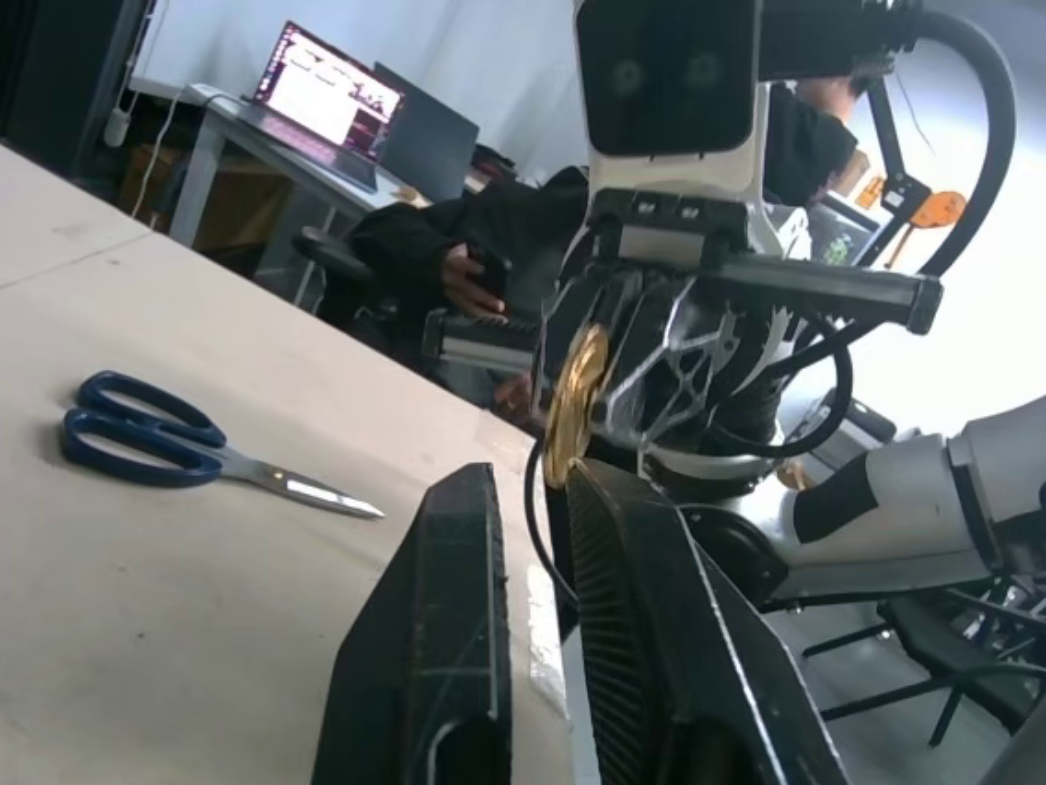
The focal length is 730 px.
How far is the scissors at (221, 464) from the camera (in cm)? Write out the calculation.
Real size ≈ 15.9 cm
Endpoints: (75, 409), (367, 519)
Size in pixels = √((367 - 75)² + (519 - 409)²) = 312 px
Depth = focal length · real size / size in pixels = 730 · 15.9 / 312 = 37.2 cm
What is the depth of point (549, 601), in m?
0.44
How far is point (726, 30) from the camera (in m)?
0.16
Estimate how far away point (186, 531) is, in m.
0.33
